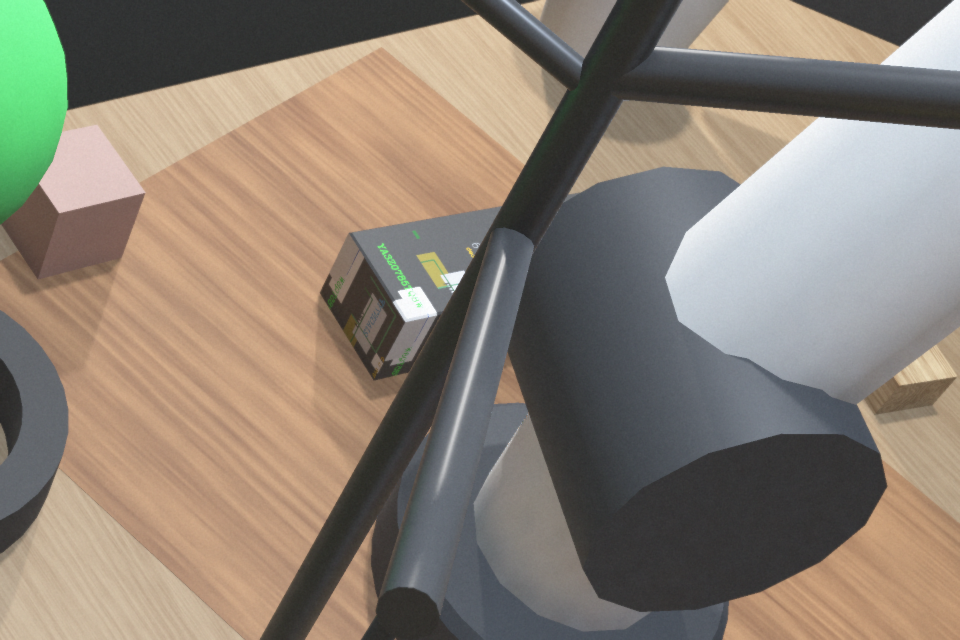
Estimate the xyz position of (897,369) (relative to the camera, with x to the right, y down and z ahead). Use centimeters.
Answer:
(12.3, 1.5, 54.8)

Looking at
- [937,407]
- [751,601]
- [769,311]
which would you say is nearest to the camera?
[769,311]

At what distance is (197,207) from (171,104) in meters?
0.058

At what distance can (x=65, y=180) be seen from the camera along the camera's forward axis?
668 mm

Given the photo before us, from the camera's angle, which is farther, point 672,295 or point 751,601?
point 751,601

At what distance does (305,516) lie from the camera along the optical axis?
65.7 centimetres

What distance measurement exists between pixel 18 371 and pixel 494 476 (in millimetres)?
163

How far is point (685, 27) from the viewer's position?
2.802ft

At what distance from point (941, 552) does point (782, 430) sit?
0.275 metres

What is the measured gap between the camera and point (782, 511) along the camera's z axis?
1.842 ft

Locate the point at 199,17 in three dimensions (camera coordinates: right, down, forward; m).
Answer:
(-0.162, -0.175, 1.076)

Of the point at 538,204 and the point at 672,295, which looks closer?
the point at 538,204

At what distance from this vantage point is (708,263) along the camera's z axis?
1.798 ft

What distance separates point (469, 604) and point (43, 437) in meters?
0.150

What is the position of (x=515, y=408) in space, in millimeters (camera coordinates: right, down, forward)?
(13, 32, 681)

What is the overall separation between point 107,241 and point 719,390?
26.3 centimetres

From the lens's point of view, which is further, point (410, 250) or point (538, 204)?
point (410, 250)

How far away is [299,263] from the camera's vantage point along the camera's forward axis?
0.738 m

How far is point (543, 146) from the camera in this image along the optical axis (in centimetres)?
32.4

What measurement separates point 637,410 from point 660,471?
0.071ft

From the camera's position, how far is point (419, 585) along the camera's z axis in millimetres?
239

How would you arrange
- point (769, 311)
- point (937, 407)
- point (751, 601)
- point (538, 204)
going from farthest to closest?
1. point (937, 407)
2. point (751, 601)
3. point (769, 311)
4. point (538, 204)

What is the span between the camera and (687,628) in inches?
25.33
